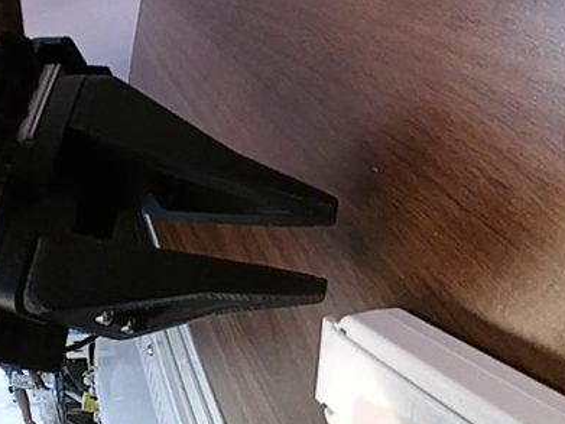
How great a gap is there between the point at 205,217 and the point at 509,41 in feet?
0.362

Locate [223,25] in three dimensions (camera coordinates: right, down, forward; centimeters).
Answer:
(-3.2, -10.5, 26.1)

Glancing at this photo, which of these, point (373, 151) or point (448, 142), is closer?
point (448, 142)

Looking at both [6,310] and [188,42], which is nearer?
[6,310]

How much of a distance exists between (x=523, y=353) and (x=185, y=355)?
26.7 cm

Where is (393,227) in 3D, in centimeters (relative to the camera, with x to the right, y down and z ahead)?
(3.2, 0.5, 14.1)

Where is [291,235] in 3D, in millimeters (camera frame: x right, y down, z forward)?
(3, 9, 195)

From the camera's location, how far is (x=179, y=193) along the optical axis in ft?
0.540

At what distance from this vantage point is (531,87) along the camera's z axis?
0.097 metres

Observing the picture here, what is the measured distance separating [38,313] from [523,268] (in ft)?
0.376

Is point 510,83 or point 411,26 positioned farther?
point 411,26

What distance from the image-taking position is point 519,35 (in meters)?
0.099

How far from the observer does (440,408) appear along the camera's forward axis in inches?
3.66

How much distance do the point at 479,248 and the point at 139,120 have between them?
9.5cm

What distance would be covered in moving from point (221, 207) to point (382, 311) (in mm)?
62

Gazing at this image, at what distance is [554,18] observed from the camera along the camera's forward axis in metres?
0.090

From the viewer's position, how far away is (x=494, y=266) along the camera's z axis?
10.8 centimetres

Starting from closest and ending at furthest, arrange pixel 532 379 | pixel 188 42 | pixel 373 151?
pixel 532 379 < pixel 373 151 < pixel 188 42

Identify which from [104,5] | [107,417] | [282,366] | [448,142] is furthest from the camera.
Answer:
[107,417]

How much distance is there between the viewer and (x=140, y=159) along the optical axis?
0.131m

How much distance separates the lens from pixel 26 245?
0.112 m

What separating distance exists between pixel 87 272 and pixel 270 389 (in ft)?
0.411

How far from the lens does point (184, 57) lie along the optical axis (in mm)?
328
